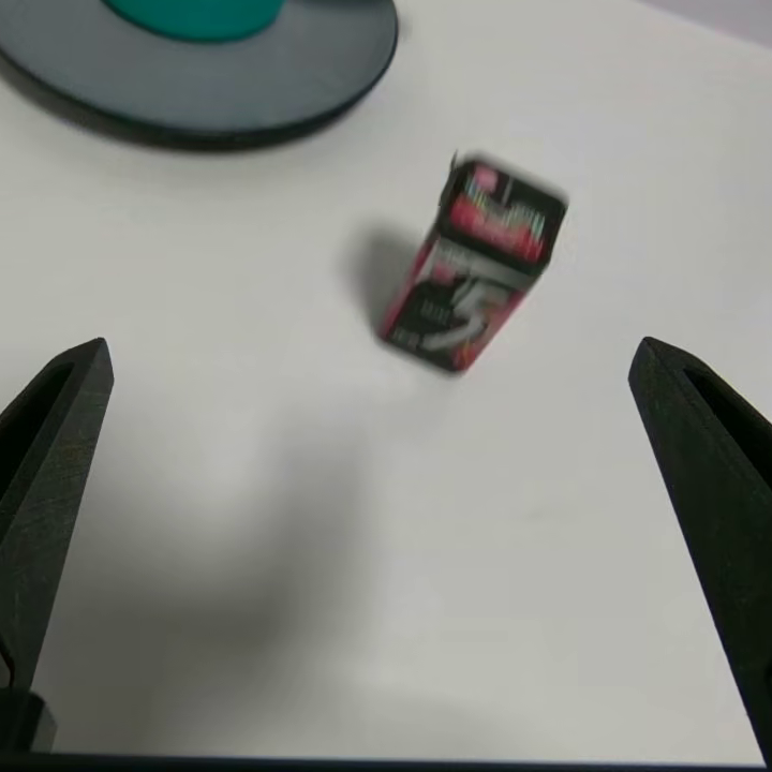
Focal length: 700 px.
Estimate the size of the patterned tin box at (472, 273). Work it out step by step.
Actual size ~ 8.2 cm
Endpoints: (431, 365), (518, 173)
Size in the image = sqrt((518 - 431)**2 + (365 - 173)**2) = 211 px
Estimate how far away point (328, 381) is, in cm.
27.7
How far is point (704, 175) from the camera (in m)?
0.408
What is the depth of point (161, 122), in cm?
31.4
